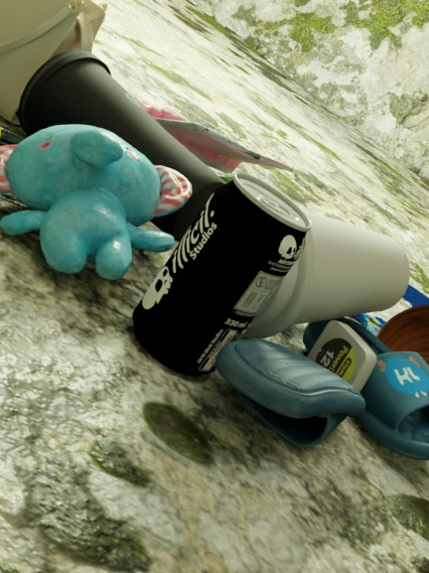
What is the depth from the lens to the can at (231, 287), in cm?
70.5
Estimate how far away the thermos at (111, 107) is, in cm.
89.8
